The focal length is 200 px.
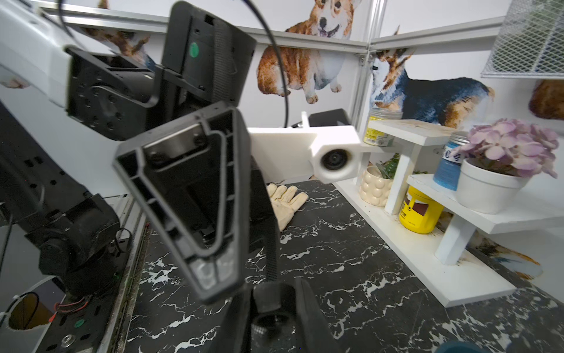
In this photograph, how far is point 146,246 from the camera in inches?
16.91

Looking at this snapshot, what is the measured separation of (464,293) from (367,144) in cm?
36.4

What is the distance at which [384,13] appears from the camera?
62.7 centimetres

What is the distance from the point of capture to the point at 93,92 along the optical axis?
6.11 inches

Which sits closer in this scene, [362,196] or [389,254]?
[389,254]

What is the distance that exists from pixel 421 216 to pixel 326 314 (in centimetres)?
31.1

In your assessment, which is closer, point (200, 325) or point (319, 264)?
point (200, 325)

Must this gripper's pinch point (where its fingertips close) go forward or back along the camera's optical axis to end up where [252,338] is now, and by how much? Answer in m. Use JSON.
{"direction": "back", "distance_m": 0.034}

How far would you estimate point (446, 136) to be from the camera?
1.241 feet

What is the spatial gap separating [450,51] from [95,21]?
2.694 feet

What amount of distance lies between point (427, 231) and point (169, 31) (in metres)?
0.58

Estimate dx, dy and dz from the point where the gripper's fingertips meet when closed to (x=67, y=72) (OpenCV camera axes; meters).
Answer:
(-0.161, -0.128, 0.058)

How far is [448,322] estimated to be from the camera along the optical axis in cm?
31.3

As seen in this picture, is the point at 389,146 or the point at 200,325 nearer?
the point at 200,325

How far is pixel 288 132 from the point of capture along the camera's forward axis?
135 millimetres

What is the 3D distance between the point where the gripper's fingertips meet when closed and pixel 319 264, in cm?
33.6

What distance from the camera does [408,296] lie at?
13.73 inches

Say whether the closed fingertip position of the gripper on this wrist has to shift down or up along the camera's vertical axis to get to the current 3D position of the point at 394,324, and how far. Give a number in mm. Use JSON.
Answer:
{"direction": "down", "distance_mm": 161}

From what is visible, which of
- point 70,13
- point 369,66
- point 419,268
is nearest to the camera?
point 419,268

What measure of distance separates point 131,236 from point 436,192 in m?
0.61

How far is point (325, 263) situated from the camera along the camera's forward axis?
403 millimetres

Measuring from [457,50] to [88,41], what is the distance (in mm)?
701

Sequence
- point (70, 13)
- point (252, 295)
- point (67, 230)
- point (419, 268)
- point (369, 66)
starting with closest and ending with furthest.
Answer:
point (252, 295), point (67, 230), point (419, 268), point (70, 13), point (369, 66)

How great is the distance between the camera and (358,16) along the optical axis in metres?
0.64

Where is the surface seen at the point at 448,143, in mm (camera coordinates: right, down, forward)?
(308, -58, 347)

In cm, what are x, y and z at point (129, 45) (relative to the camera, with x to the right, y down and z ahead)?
(-34.8, -30.0, 47.5)

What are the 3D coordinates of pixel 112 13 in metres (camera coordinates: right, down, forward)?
(-0.348, -0.334, 0.427)
